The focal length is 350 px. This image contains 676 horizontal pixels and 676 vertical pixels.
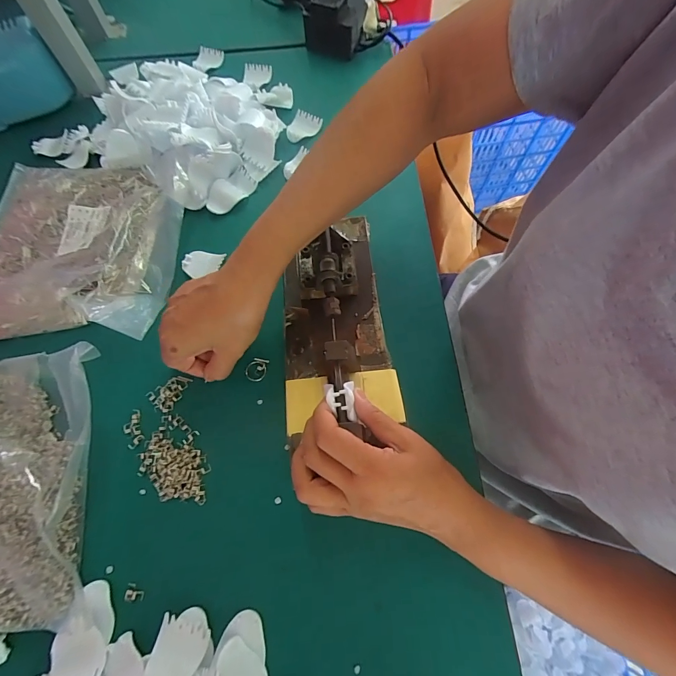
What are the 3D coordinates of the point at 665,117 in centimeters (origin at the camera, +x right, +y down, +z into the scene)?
(15.5, -10.5, 16.6)

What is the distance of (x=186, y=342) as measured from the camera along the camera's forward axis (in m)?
0.281

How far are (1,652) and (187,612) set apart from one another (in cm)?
14.6

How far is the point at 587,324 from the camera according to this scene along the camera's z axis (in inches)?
8.28

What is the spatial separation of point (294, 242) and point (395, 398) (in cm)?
16.8

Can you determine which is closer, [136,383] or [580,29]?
[580,29]

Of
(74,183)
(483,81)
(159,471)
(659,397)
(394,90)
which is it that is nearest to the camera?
(659,397)

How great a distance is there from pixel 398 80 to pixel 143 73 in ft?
1.335

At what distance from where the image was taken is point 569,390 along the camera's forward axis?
0.217 meters

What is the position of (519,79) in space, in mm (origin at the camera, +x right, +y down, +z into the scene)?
(120, -171, 232)

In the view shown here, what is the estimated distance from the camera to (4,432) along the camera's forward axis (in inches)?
12.60

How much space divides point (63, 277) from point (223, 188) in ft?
0.676

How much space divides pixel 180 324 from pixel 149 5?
64.6 centimetres

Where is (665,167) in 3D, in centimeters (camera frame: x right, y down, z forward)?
(15.6, -8.1, 16.7)

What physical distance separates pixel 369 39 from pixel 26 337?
1.943 feet

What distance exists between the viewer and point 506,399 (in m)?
0.303

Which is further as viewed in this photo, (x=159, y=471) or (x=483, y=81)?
(x=159, y=471)

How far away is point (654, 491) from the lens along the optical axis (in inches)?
6.79

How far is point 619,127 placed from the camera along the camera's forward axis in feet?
0.662

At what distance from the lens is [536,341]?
237mm

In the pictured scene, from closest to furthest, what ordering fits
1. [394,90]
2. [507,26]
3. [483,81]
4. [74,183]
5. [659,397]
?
[659,397] < [507,26] < [483,81] < [394,90] < [74,183]

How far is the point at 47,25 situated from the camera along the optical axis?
1.366 ft
